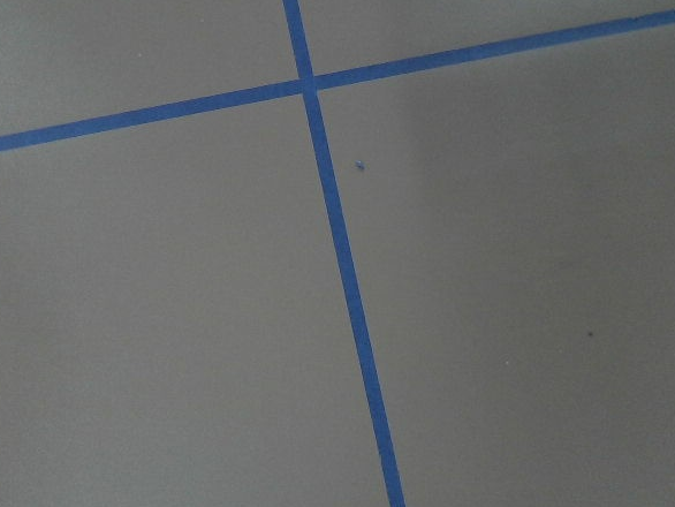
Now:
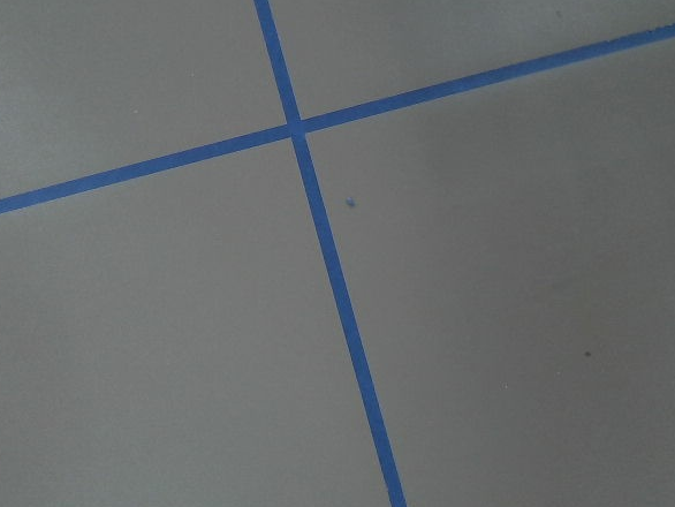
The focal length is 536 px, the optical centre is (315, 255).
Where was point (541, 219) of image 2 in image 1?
[554, 195]
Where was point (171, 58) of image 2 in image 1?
[180, 0]
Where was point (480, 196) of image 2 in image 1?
[494, 168]
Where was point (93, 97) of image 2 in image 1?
[95, 36]
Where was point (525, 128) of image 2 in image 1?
[544, 101]
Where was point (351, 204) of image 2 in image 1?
[361, 167]
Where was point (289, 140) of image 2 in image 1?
[300, 96]
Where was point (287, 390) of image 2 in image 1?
[284, 355]
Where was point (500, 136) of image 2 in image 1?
[517, 107]
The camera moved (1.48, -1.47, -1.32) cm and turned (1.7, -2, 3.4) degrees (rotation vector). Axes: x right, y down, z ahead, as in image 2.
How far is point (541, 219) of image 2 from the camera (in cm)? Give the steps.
In image 1: (554, 195)
Lens distortion: small
With the camera's turn undone = (554, 195) rotated by (-1.7, 2, -3.4) degrees = (572, 195)
Parallax in x = 572 − 541 = 31 px
Pixels from centre = 572 − 315 = 257 px
Depth = (focal length × move right − pixels from centre × move ahead) / parallax = (536 × 1.48 − 257 × (-1.32)) / 31 = (793.28 − (-339.24)) / 31 = 1132.52 / 31 = 36.5 cm
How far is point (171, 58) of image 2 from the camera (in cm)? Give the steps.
In image 1: (180, 0)
Lens distortion: small
With the camera's turn undone = (180, 0) rotated by (-1.7, 2, -3.4) degrees = (187, 29)
Parallax in y = 29 − 58 = -29 px
Pixels from centre = 29 − 255 = -226 px
Depth = (focal length × move down − pixels from centre × move ahead) / parallax = (536 × (-1.47) − (-226) × (-1.32)) / (-29) = (-787.92 − 298.32) / (-29) = -1086.24 / (-29) = 37.5 cm
